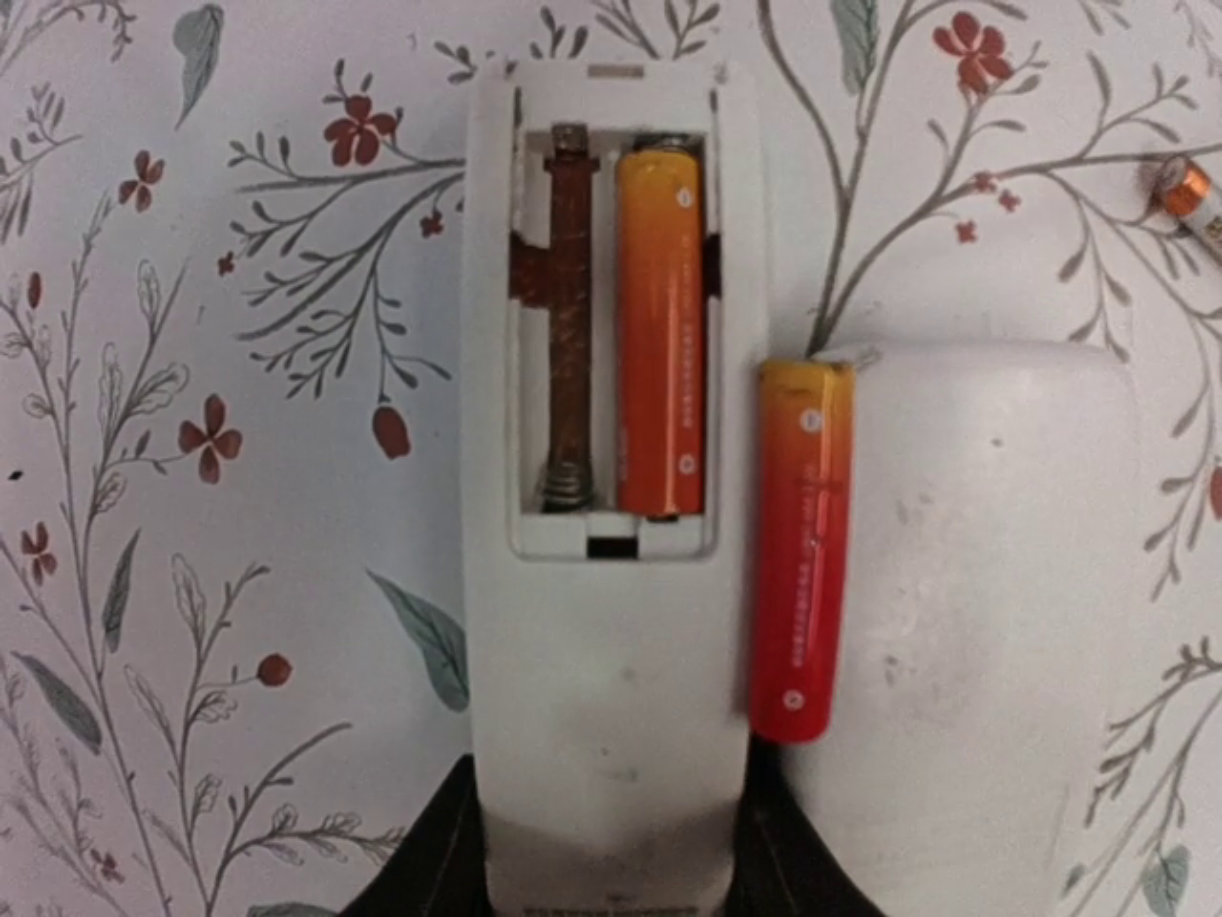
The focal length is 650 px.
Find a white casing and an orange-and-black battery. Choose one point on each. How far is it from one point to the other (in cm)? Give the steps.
White casing: at (608, 717), depth ≈ 7.3 cm
Orange-and-black battery: at (659, 172), depth ≈ 7.1 cm
Offset across the image ≈ 6.4 cm
Depth offset = 7.3 - 7.1 = 0.2 cm
Straight-line distance = √(offset across the image² + depth offset²) = √(6.4² + 0.2²) = 6.4 cm
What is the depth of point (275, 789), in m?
0.103
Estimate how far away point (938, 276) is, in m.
0.087
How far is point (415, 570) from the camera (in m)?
0.097
